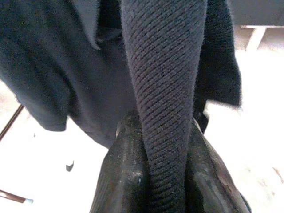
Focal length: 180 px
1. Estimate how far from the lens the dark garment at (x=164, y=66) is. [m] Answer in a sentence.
Relative to the camera, the dark garment at (x=164, y=66) sits at a depth of 0.055 meters.
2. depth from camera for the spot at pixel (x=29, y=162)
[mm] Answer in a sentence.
From the lens, the spot at pixel (x=29, y=162) is about 832 millimeters away.
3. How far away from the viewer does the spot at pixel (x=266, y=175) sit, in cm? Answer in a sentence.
In camera coordinates, the spot at pixel (x=266, y=175) has a depth of 69.2 centimeters.
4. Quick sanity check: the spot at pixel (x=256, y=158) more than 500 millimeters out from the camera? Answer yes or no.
Yes.
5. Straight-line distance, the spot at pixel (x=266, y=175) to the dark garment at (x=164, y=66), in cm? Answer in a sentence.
The segment joining the spot at pixel (x=266, y=175) and the dark garment at (x=164, y=66) has a length of 83.6 centimeters.
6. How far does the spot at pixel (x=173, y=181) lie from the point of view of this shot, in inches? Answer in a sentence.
The range from the camera to the spot at pixel (x=173, y=181) is 2.2 inches.
